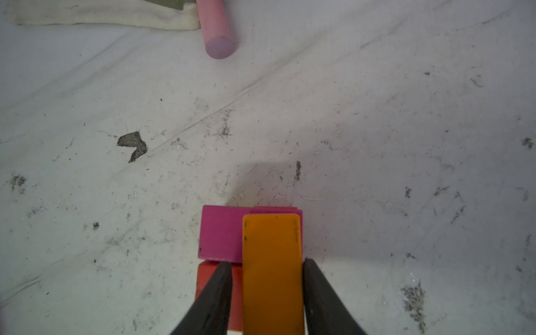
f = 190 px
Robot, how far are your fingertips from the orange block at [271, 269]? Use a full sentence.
The orange block at [271, 269] sits 0.8 centimeters from the gripper's fingertips.
